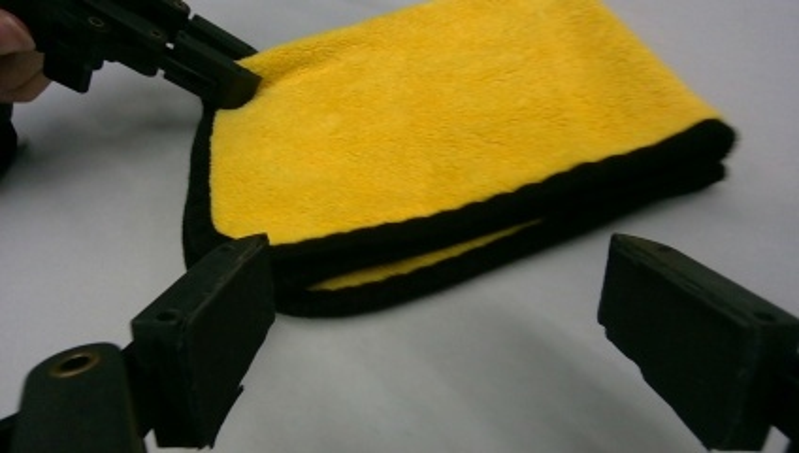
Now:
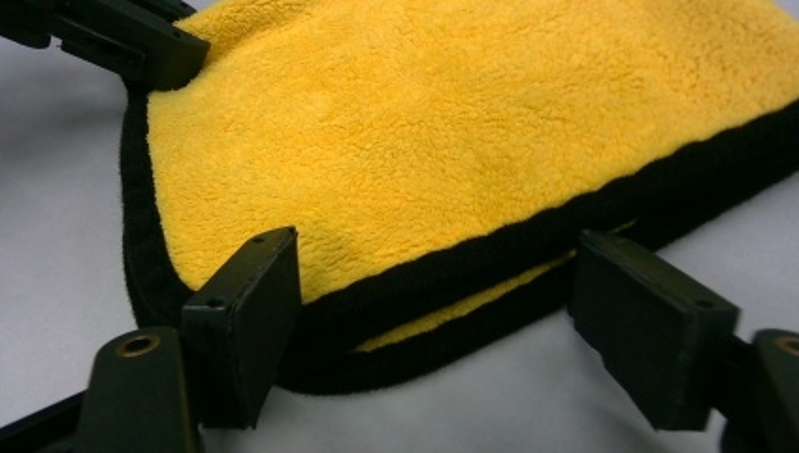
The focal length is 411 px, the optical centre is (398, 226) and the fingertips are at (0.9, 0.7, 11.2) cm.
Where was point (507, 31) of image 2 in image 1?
[475, 79]
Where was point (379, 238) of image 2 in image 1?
[352, 211]
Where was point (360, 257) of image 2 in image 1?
[336, 221]
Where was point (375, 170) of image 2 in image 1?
[360, 170]
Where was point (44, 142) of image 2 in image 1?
[142, 138]
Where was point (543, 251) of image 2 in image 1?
[461, 232]
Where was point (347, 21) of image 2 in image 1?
[363, 66]
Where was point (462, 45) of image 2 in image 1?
[440, 87]
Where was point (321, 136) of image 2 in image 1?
[327, 145]
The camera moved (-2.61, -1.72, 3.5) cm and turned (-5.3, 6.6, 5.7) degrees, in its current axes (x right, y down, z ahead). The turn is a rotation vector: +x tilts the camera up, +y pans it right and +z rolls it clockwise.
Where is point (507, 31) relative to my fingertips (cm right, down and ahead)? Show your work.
Match in image 1: (475, 79)
Lens distortion: small
Corrected for the turn = (475, 79) rotated by (5.3, -6.6, -5.7) degrees = (412, 32)
Parallax in x = 412 - 507 = -95 px
Pixels from centre = 412 - 398 = 14 px
Depth = (focal length × move right - pixels from centre × move ahead) / parallax = (411 × (-2.61) - 14 × 3.5) / (-95) = (-1072.71 - 49) / (-95) = -1121.71 / (-95) = 11.8 cm
Right of the camera = (x - centre x) × depth / focal length = (507 - 398) × 11.8 / 411 = 3.1 cm
Down from the camera = (y - centre y) × depth / focal length = (31 - 226) × 11.8 / 411 = -5.6 cm
Offset = (right, down, depth) - fingertips = (3.1, -5.6, 11.8) - (0.9, 0.7, 11.2) = (2.2, -6.3, 0.6) cm
Would closing now pinch that exact spot? no
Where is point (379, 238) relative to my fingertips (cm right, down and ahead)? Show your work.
Match in image 1: (352, 211)
Lens distortion: small
Corrected for the turn = (352, 211) rotated by (5.3, -6.6, -5.7) degrees = (300, 179)
Parallax in x = 300 - 379 = -79 px
Pixels from centre = 300 - 398 = -98 px
Depth = (focal length × move right - pixels from centre × move ahead) / parallax = (411 × (-2.61) - (-98) × 3.5) / (-79) = (-1072.71 - (-343)) / (-79) = -729.71 / (-79) = 9.2 cm
Right of the camera = (x - centre x) × depth / focal length = (379 - 398) × 9.2 / 411 = -0.4 cm
Down from the camera = (y - centre y) × depth / focal length = (238 - 226) × 9.2 / 411 = 0.3 cm
Offset = (right, down, depth) - fingertips = (-0.4, 0.3, 9.2) - (0.9, 0.7, 11.2) = (-1.3, -0.4, -2.0) cm
Would closing now pinch that exact spot? yes
